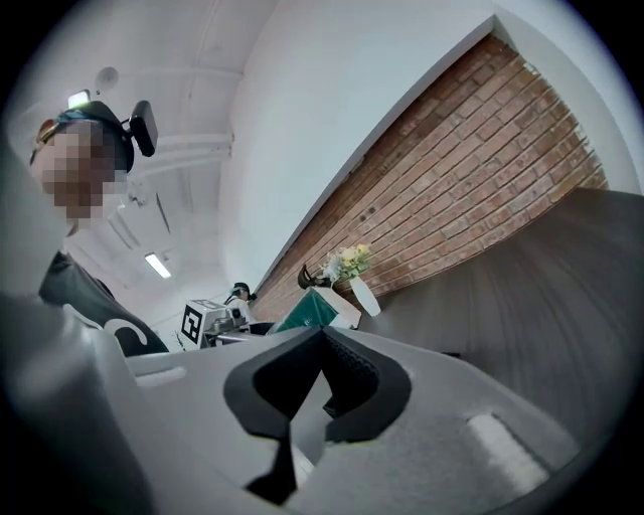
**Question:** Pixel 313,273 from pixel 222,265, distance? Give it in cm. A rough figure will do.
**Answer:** About 357cm.

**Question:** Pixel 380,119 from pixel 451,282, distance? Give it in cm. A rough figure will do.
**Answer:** About 68cm.

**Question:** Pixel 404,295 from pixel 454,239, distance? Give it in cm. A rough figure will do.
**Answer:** About 34cm.

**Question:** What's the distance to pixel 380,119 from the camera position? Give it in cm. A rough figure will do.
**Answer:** About 45cm.

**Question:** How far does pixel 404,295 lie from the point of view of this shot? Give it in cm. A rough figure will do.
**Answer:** About 68cm.

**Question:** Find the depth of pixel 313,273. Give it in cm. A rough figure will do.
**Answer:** About 129cm.

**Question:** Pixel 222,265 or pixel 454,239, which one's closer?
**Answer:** Pixel 454,239.

